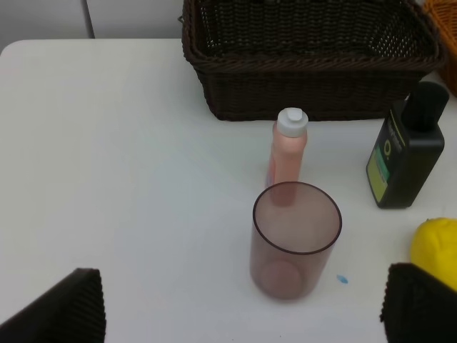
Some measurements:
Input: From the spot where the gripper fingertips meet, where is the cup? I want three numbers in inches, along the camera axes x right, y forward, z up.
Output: [2.0, 9.8, -1.0]
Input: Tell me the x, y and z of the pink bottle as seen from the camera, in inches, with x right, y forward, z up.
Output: [2.1, 15.8, 0.7]
